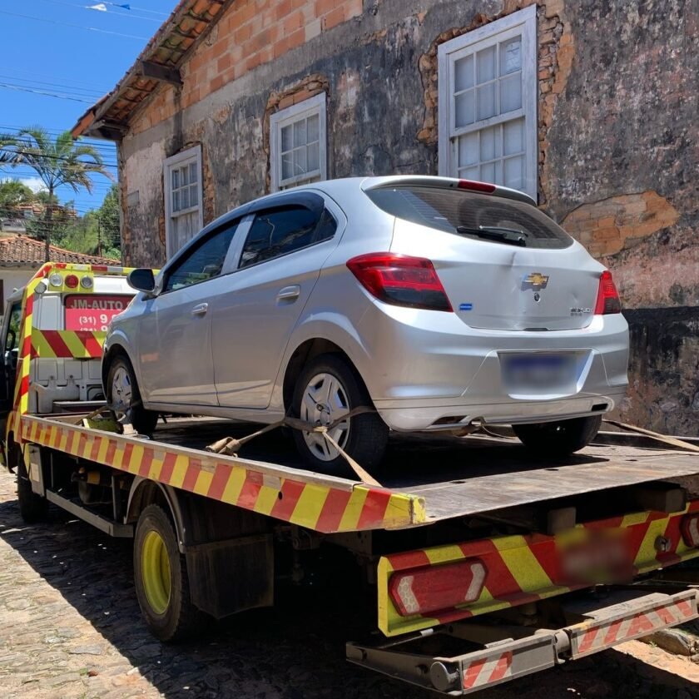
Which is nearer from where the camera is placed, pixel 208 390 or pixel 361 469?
pixel 361 469

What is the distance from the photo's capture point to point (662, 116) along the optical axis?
20.5ft

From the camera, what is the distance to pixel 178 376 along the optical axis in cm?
471

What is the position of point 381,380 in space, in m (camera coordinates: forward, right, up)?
(3.14, 0.13, -0.13)

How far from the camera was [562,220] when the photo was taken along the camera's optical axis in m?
7.03

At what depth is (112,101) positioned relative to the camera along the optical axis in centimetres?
1336

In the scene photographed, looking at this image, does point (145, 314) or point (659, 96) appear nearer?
point (145, 314)

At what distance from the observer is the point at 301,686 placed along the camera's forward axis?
3662 mm

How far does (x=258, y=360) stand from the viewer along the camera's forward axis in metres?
3.91

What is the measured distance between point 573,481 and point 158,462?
83.8 inches

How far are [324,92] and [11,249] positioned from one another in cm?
3072

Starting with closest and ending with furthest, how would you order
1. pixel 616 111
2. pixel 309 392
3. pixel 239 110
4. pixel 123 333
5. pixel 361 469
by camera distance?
pixel 361 469 < pixel 309 392 < pixel 123 333 < pixel 616 111 < pixel 239 110

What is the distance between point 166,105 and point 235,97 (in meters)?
2.31

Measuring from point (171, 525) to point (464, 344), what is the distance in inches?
77.6

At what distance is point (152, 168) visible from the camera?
44.0 ft

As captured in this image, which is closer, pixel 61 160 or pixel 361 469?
pixel 361 469

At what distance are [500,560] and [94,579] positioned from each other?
11.9 ft

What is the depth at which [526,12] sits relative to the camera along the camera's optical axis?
732 cm

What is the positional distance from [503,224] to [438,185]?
380 mm

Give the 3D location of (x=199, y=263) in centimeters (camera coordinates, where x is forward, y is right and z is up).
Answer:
(489, -96, 55)

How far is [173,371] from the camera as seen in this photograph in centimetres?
477

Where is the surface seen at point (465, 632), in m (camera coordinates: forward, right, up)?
(2.95, 0.45, -1.09)

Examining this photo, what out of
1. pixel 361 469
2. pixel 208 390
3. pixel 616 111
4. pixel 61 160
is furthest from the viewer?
pixel 61 160
